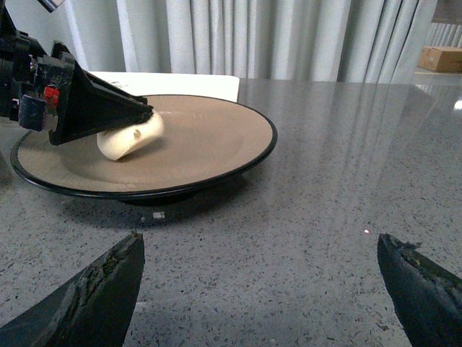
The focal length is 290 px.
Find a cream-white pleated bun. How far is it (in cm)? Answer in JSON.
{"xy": [118, 142], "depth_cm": 23.9}
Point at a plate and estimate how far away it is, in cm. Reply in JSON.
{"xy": [215, 139], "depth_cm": 30.3}
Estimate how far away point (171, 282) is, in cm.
17.6
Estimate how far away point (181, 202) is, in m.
0.248
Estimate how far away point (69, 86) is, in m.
0.191
